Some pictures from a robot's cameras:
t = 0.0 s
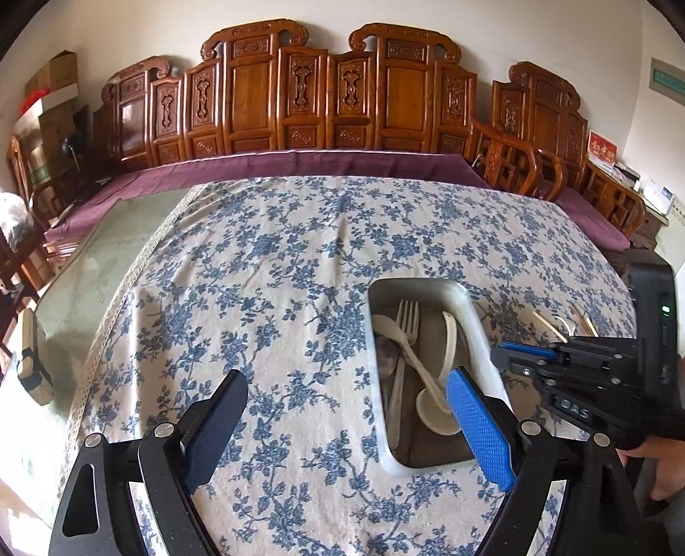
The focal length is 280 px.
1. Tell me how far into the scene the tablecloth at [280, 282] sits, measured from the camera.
About 38.8 cm
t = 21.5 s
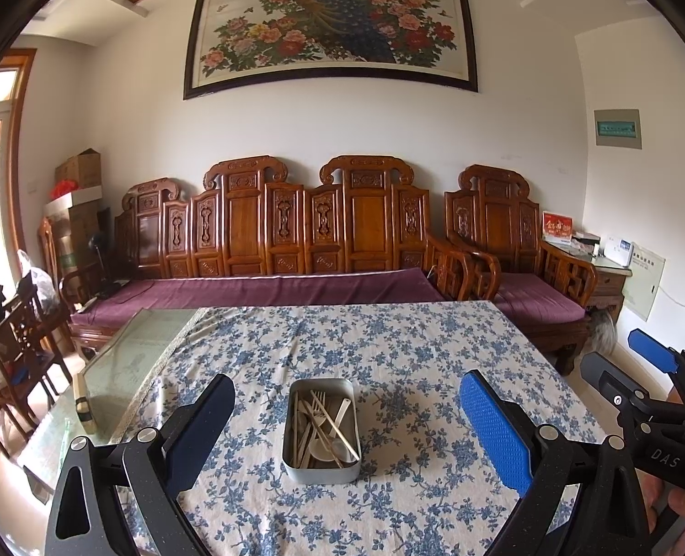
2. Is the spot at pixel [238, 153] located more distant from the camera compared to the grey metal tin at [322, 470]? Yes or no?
Yes
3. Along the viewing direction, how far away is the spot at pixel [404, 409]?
About 51.1 cm
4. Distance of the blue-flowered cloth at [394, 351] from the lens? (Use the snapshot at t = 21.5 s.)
About 69.6 cm
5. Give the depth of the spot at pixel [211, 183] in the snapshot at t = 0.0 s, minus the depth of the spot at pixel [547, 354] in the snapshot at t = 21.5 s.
-45.2 cm
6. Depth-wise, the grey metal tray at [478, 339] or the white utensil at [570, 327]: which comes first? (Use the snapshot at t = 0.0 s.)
The grey metal tray
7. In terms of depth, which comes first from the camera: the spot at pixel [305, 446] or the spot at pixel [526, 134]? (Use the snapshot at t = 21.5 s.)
The spot at pixel [305, 446]
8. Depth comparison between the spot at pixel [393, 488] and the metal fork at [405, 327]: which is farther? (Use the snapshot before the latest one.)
The metal fork at [405, 327]
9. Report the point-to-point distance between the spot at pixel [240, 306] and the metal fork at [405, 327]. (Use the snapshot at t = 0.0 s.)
About 21.3 cm
